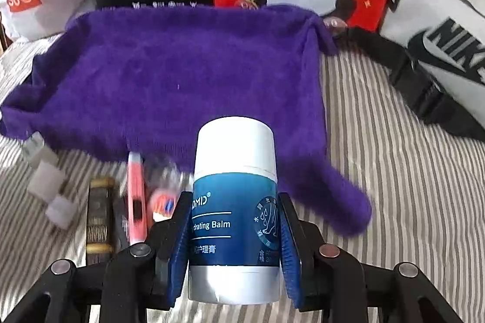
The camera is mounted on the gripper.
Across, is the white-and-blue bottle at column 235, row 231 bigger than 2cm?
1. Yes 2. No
1.
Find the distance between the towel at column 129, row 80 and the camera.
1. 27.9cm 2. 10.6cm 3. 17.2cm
1.
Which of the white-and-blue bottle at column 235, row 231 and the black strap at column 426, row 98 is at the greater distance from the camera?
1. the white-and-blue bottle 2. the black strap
2.
